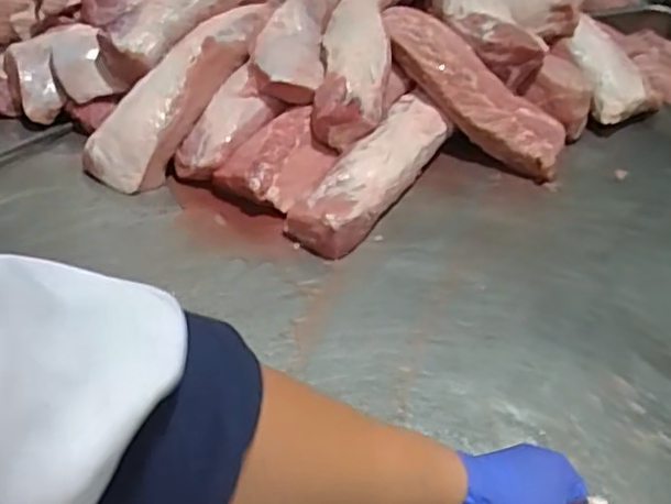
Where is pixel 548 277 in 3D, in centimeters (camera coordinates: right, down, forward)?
(25.6, 3.1, 82.5)

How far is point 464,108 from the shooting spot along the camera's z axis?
101.9 centimetres

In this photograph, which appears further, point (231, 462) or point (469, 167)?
point (469, 167)

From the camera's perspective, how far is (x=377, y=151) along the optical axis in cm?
92.0

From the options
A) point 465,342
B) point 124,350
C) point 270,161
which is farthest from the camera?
point 270,161

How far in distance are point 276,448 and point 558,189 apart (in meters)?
0.770

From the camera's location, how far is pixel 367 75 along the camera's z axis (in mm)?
951

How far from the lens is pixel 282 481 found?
13.10 inches

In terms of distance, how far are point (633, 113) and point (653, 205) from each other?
20.9 cm

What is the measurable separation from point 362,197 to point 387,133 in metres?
0.147

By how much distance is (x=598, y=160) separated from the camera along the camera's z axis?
105.6 cm

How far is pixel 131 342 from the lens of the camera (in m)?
0.271

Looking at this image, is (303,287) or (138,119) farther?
(138,119)

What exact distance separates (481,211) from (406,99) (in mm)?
214

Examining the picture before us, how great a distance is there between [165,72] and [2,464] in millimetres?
799

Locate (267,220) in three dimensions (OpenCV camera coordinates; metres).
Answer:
(-0.087, -0.040, 0.887)

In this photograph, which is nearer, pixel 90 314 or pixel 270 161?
pixel 90 314

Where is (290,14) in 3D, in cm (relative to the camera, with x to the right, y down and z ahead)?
(-6.8, -36.0, 104.3)

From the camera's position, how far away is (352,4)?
1046 mm

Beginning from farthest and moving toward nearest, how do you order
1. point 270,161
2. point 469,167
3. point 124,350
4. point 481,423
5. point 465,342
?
1. point 469,167
2. point 270,161
3. point 465,342
4. point 481,423
5. point 124,350

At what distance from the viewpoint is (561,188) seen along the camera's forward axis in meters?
0.996

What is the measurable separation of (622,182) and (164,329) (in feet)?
2.908

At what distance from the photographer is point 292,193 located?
90.5cm
